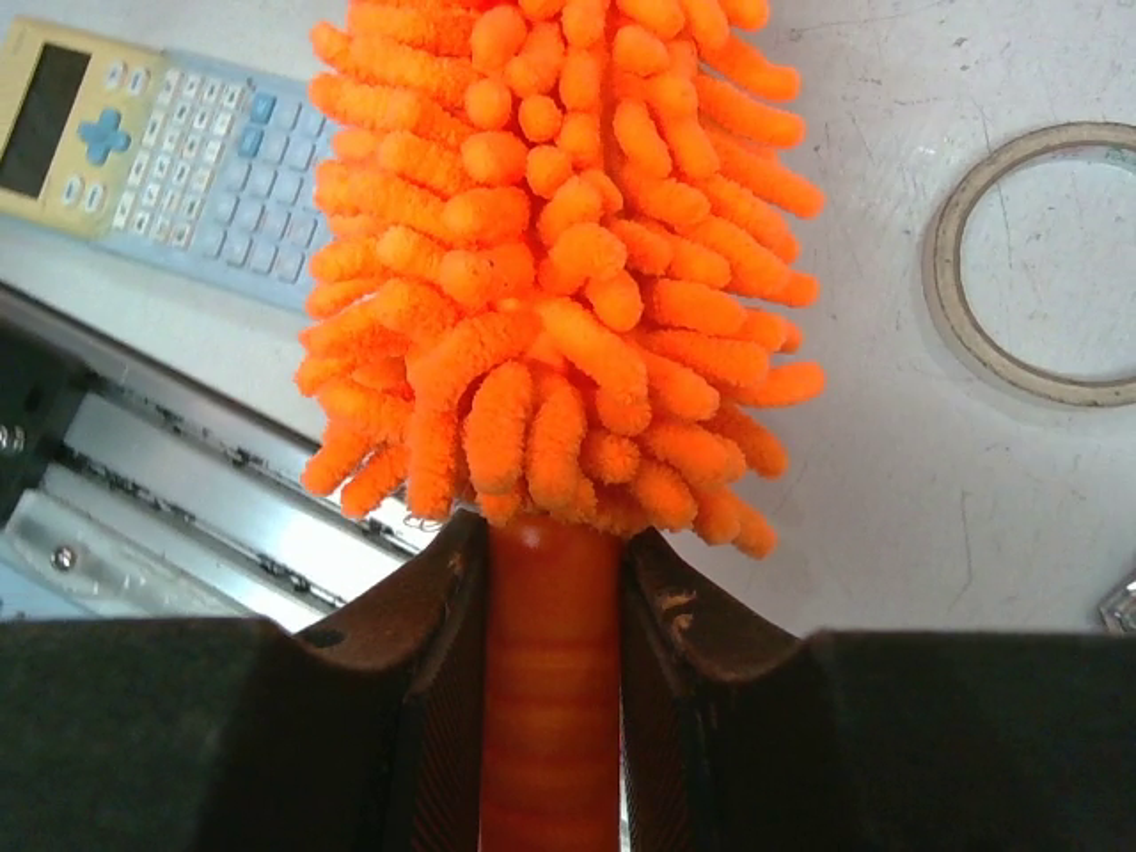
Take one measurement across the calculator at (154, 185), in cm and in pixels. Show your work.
Real size ~ 8.0 cm
Edges: (135, 260), (188, 53)
Size in the image = sqrt((188 - 135)**2 + (260 - 53)**2) = 214 px
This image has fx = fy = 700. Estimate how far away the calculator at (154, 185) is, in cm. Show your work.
Depth = focal length * real size / size in the image = 700 * 8.0 / 214 = 26.2 cm
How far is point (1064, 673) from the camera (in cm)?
3.3
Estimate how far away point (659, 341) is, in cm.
11.3
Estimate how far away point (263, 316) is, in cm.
26.2
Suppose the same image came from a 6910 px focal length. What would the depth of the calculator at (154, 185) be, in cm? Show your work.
Depth = focal length * real size / size in the image = 6910 * 8.0 / 214 = 258.3 cm
